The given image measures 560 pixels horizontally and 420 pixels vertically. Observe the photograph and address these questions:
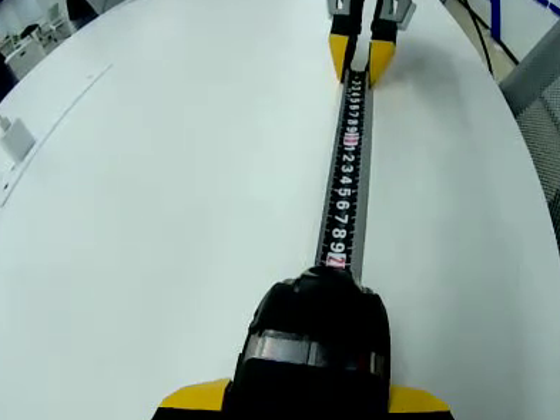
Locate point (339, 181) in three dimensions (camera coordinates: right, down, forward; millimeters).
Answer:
(40, -20, 203)

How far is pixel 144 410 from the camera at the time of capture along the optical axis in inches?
5.23

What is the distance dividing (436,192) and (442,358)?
0.115 metres

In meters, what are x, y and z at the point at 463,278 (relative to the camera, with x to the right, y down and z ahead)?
(0.113, 0.040, 0.157)

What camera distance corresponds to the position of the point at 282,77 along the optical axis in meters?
0.297

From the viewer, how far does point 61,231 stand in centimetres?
21.9

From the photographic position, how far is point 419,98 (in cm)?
25.9

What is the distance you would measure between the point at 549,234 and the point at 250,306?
0.747ft

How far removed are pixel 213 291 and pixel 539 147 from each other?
0.334 meters

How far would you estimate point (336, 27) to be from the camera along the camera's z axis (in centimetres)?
25.8

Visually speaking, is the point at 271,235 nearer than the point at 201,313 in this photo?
No

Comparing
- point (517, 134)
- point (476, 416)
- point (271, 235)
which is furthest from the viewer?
point (517, 134)

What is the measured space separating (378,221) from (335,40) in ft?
0.633

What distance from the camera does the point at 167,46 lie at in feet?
1.352

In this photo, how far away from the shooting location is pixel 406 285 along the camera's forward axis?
0.161 m

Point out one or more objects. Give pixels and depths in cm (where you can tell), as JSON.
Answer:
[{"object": "black tape measure case", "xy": [311, 378]}, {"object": "blade", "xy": [349, 163], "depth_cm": 21.2}]

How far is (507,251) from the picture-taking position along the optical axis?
16.2 centimetres
